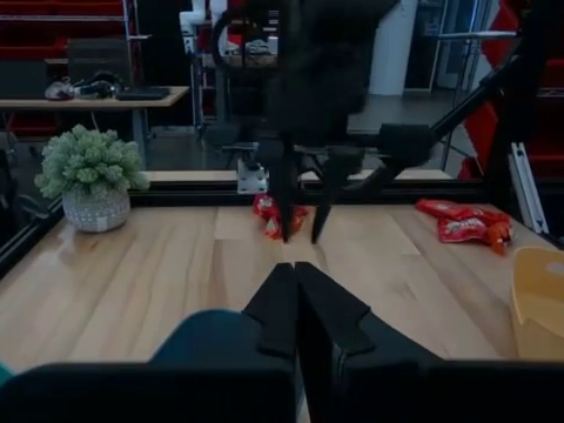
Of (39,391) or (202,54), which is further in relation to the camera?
(202,54)

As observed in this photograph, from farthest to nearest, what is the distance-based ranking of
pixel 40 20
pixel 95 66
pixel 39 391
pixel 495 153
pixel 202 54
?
1. pixel 40 20
2. pixel 95 66
3. pixel 202 54
4. pixel 495 153
5. pixel 39 391

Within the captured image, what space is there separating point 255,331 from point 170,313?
0.351 m

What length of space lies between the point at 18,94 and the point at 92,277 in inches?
92.02

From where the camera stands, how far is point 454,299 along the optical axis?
0.432m

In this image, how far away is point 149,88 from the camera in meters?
2.497

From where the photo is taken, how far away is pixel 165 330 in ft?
1.193

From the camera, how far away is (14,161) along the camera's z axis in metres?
3.032

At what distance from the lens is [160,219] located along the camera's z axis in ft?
1.914

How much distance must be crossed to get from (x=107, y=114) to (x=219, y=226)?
2307mm

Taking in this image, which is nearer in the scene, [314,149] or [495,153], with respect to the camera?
[314,149]

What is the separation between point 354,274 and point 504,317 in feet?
0.521

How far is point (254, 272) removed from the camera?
1.525ft

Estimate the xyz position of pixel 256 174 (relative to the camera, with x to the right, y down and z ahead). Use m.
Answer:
(-0.049, -0.069, 0.708)

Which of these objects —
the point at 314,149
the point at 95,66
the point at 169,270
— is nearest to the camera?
the point at 314,149

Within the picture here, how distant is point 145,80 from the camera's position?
10.668 feet

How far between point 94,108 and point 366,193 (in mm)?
1948

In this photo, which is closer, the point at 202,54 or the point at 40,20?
the point at 202,54

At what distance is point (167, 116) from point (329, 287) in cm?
374.3

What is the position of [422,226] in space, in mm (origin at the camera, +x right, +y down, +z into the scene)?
(213, 23, 598)

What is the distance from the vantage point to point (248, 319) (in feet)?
0.233

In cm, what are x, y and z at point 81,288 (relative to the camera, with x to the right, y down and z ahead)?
(-22.9, 8.8, 41.5)

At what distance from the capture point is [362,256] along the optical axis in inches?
20.03
